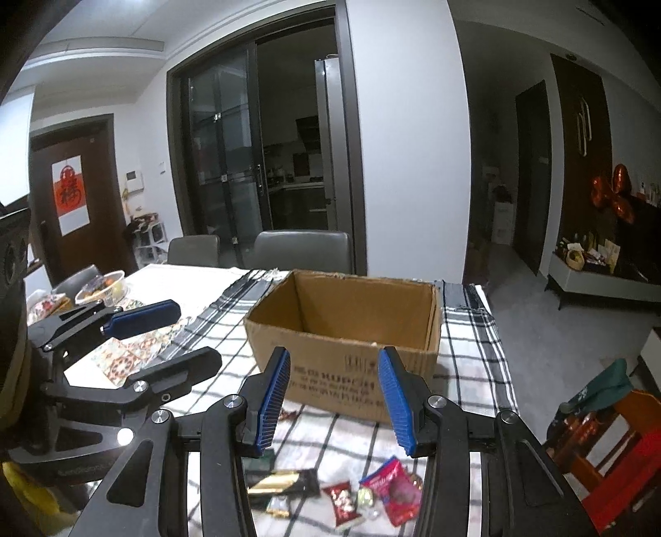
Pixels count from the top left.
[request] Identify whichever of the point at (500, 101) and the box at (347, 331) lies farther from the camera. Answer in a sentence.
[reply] Depth comparison of the point at (500, 101) and the box at (347, 331): the farther is the point at (500, 101).
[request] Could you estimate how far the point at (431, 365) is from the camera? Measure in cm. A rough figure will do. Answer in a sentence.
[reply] The z-distance from the camera to the point at (431, 365) is 23 cm.
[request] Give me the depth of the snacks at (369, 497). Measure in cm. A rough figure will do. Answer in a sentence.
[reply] By my estimate, the snacks at (369, 497) are 21 cm from the camera.
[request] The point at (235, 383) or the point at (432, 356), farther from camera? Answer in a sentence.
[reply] From the camera's viewpoint, the farther of the point at (235, 383) and the point at (432, 356) is the point at (235, 383).
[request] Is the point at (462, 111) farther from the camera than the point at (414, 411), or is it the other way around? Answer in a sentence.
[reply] Out of the point at (462, 111) and the point at (414, 411), the one further from the camera is the point at (462, 111).
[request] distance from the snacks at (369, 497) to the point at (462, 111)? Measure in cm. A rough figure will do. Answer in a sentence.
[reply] Measured point to point, the snacks at (369, 497) and the point at (462, 111) are 149 cm apart.
